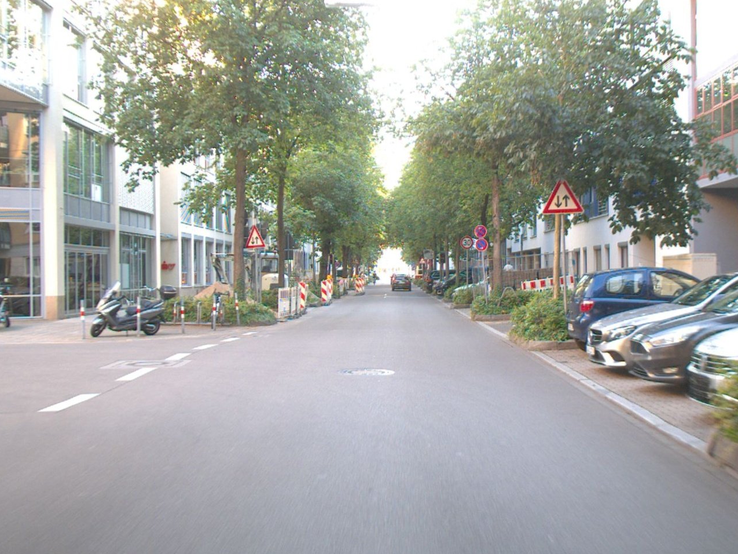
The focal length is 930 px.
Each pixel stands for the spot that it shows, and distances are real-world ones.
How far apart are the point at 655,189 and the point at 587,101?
2.45 m

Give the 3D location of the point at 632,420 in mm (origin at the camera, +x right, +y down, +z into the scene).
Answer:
(2800, 1450, 9828)

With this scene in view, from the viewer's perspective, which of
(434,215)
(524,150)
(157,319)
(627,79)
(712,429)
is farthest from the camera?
(434,215)

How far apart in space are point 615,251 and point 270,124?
18.0 m

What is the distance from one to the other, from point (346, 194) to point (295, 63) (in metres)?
29.7

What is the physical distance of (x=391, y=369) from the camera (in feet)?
47.4

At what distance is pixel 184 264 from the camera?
49142 mm

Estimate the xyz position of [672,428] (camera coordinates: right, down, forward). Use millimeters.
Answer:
(3020, 1434, 9201)

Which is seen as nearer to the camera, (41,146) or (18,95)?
(18,95)

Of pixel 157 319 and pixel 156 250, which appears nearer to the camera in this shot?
pixel 157 319

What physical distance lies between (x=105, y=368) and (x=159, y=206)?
95.9 feet

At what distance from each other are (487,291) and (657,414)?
26.9 m

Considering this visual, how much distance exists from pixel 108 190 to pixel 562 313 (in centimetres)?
2333

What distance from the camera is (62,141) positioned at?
102ft

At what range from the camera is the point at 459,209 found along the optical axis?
51444mm

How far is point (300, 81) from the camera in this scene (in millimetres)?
27317

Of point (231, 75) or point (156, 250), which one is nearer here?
point (231, 75)

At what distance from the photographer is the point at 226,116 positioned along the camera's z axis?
85.3ft

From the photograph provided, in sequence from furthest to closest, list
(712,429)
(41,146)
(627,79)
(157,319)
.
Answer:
1. (41,146)
2. (157,319)
3. (627,79)
4. (712,429)

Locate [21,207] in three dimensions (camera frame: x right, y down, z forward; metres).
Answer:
(-11.05, -2.12, 30.12)

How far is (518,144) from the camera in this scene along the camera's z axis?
19.4 m

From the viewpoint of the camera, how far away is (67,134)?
106ft

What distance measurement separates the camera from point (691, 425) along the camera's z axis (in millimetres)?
9316
